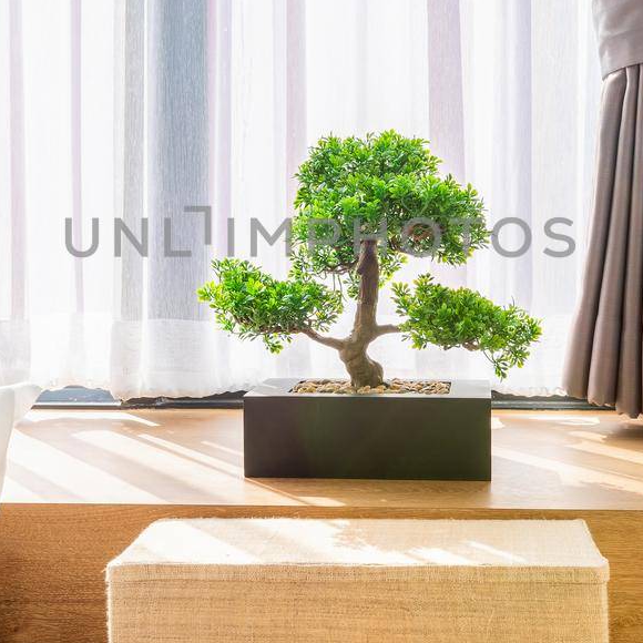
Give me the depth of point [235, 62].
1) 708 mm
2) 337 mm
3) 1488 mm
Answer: 3
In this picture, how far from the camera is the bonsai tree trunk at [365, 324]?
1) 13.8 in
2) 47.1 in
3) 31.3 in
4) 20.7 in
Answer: 2
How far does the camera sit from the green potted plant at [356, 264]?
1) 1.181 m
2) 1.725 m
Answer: 1
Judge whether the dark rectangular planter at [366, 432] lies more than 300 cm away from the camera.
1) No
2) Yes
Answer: 1
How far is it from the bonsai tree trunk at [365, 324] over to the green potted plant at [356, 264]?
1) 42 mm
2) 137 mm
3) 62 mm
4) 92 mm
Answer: 3
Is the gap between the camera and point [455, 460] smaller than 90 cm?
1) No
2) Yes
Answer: 1
